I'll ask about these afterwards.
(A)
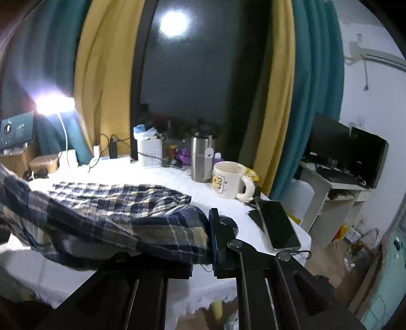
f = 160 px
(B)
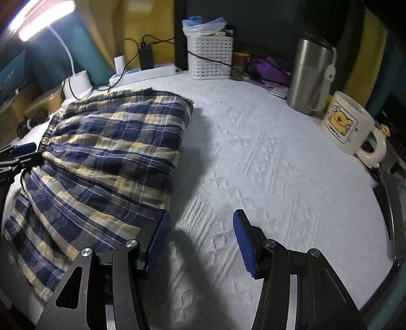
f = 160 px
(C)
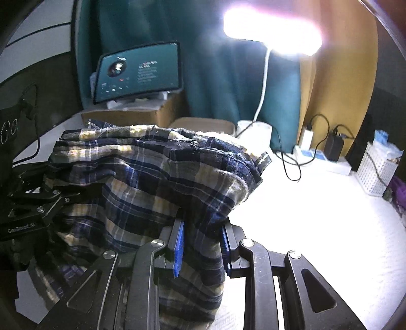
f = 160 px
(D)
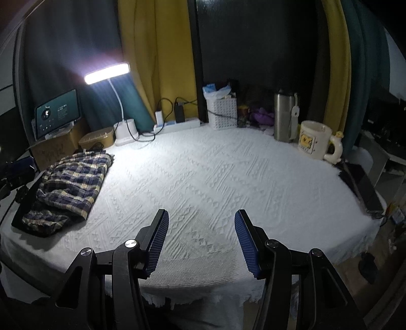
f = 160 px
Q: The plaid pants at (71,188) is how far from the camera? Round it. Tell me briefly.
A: Roughly 29 centimetres from the viewpoint.
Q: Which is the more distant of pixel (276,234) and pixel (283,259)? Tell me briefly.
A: Pixel (276,234), by depth.
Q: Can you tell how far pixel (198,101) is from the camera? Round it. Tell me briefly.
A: It's about 59 centimetres away.
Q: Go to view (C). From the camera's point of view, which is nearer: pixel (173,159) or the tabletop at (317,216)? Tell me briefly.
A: Pixel (173,159) is the nearer one.
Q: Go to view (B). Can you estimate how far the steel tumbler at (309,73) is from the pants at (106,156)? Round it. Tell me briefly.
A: Looks like 33 centimetres.
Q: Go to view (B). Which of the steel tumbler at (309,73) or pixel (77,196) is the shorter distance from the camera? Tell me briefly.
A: Pixel (77,196).
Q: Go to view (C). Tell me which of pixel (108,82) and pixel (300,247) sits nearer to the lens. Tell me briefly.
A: Pixel (300,247).
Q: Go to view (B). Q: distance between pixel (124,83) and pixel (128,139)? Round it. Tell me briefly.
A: About 31 centimetres apart.
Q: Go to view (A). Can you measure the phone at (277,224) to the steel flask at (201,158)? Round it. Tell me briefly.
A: Approximately 29 centimetres.
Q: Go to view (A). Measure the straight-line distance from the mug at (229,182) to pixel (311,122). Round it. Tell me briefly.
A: Best guess: 71 centimetres.
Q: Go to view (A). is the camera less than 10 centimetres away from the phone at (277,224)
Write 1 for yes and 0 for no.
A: 0
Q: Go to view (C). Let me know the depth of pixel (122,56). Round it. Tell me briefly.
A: About 30 centimetres.
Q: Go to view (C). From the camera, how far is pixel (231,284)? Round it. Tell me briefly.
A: The depth is 16 centimetres.
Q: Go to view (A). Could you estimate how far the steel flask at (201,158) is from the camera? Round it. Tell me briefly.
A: The steel flask at (201,158) sits about 49 centimetres away.
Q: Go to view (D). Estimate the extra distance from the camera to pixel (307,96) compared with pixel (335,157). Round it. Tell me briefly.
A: The gap is 28 centimetres.
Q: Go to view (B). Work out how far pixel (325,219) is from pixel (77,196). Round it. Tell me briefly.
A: Best guess: 25 centimetres.
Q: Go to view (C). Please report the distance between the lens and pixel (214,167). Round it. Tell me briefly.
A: I'd estimate 10 centimetres.
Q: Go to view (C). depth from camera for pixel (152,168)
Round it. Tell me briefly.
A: Somewhere near 13 centimetres.
